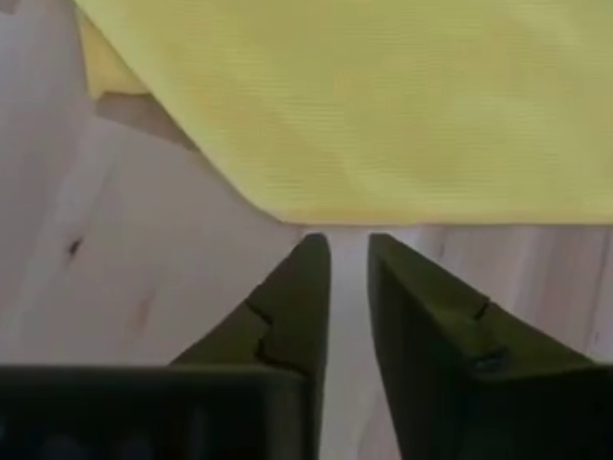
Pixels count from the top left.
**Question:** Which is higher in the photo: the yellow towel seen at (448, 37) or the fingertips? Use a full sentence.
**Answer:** In the photo, the yellow towel seen at (448, 37) appears higher than the fingertips.

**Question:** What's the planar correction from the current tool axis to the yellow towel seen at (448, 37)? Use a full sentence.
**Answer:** In the gripper frame, pointing the fingers straight at the yellow towel seen at (448, 37) calls for a shift of 5.3 centimetres to the right and 2.3 centimetres up.

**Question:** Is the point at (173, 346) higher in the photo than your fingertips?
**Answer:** No.

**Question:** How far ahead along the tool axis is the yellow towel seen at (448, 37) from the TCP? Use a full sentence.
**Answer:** Projected onto the approach axis, the distance from the fingertips to the yellow towel seen at (448, 37) comes to 13.6 centimetres.

